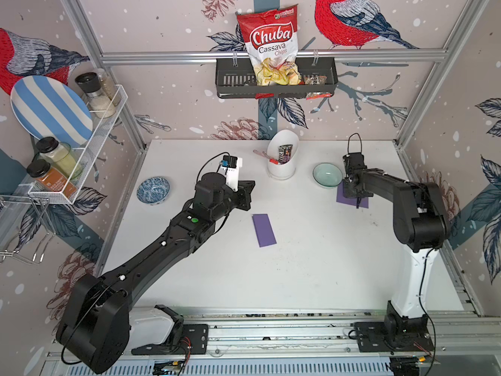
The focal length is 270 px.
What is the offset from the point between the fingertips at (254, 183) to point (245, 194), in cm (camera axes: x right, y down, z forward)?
-2.3, 2.1, -10.7
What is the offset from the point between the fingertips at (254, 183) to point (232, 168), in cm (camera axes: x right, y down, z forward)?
-5.5, -4.7, -10.4
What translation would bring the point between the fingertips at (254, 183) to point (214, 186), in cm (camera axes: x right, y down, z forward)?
-8.7, -0.8, -20.1
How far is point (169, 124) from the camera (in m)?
1.222
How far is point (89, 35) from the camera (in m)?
0.872
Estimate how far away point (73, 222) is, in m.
0.849
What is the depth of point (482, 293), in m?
0.848
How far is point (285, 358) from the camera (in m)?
0.736
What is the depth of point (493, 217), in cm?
80.0
